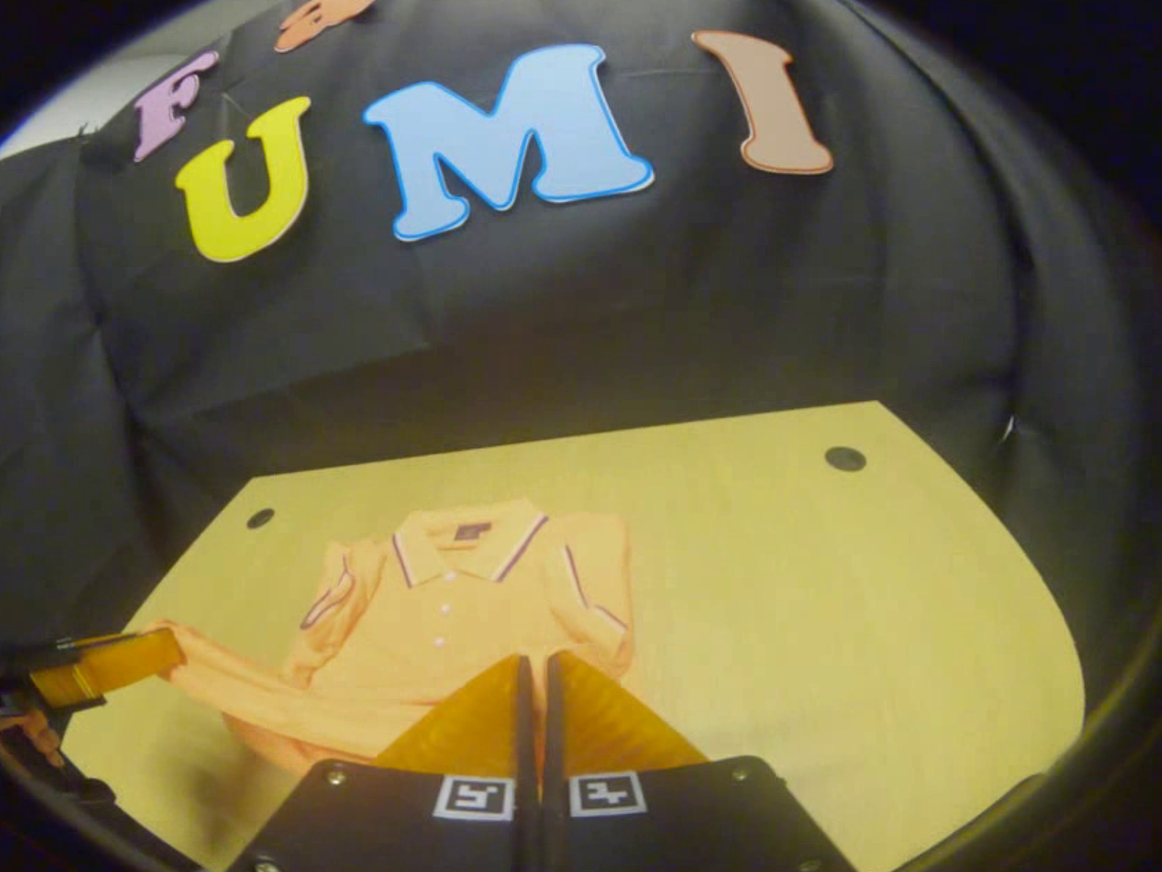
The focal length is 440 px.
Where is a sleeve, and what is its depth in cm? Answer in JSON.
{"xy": [591, 598], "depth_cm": 31.0}
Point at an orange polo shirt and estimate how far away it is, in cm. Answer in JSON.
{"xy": [493, 582], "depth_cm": 36.0}
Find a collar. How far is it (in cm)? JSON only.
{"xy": [516, 519], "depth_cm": 41.8}
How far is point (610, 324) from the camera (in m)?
0.527
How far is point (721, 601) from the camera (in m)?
0.295
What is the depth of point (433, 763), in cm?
7.7
